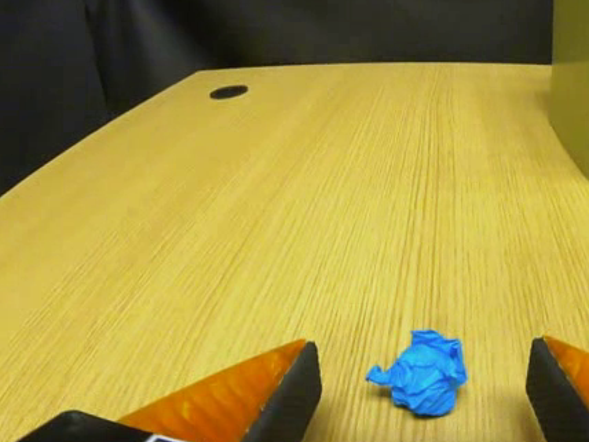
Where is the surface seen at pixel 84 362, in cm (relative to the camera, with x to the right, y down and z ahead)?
(-11.7, 8.5, 20.5)

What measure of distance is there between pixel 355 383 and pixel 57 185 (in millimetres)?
358

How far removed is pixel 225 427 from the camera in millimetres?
107

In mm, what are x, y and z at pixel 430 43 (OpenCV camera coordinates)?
(189, -299, 579)

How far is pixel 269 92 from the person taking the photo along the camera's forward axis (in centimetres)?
52.8

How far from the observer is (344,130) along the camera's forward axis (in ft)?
1.307

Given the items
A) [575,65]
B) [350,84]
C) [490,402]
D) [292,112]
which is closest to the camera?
[490,402]

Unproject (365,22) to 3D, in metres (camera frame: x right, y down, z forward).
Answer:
(0.090, -0.332, 0.587)

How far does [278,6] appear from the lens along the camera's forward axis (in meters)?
0.606

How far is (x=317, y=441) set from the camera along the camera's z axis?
0.155 metres

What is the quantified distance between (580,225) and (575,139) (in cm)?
10.2

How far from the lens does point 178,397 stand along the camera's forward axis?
12.0 cm

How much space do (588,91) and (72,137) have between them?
81.0 cm

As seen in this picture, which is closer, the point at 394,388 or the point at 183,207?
the point at 394,388

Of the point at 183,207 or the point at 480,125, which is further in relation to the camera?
the point at 480,125

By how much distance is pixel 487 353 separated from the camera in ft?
0.561

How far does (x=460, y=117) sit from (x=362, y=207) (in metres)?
0.183

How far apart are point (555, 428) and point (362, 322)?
0.111 metres

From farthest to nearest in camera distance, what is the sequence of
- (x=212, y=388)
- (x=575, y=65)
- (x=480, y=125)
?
(x=480, y=125) → (x=575, y=65) → (x=212, y=388)

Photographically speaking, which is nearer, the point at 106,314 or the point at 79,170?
the point at 106,314

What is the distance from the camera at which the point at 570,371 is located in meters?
0.110

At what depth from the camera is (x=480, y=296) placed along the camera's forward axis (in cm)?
20.0

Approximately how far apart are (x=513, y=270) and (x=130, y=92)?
76.1cm
